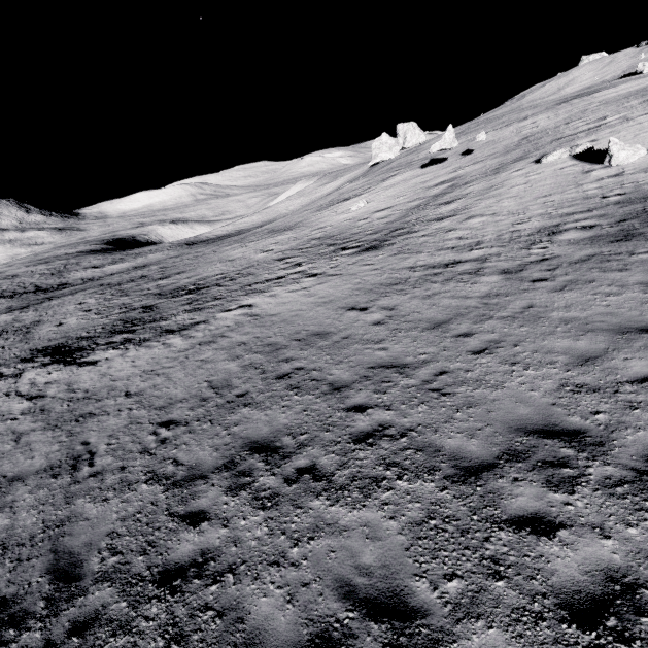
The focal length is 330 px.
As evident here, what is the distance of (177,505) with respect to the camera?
6779 millimetres

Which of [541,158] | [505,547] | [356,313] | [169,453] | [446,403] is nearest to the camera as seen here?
[505,547]

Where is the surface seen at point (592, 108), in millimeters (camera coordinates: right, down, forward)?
(25499, -20415, 31438)

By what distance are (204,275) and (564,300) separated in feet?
92.6

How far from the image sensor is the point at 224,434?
8605mm

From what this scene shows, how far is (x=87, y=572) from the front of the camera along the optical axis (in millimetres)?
5867

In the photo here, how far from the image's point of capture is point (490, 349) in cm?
874

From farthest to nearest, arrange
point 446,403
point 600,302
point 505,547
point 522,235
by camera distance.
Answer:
1. point 522,235
2. point 600,302
3. point 446,403
4. point 505,547

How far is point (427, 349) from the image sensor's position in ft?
31.7

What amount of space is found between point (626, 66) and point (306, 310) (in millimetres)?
111097

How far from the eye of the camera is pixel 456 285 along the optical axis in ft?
43.1

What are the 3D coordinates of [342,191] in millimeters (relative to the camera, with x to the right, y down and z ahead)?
(2818, -20334, 50611)

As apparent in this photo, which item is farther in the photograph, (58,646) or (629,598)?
(58,646)

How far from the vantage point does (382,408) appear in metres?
7.85

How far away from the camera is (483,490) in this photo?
532 cm

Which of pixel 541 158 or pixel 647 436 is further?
pixel 541 158

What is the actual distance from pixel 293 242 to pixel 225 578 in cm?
2974

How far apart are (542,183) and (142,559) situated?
84.5 ft

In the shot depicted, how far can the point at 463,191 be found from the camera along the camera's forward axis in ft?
85.2

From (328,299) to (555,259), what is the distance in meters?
9.34

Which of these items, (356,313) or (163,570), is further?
(356,313)

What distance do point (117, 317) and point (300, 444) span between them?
2234cm

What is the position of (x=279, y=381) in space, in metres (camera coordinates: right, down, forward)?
(-1.39, 1.81, 10.29)
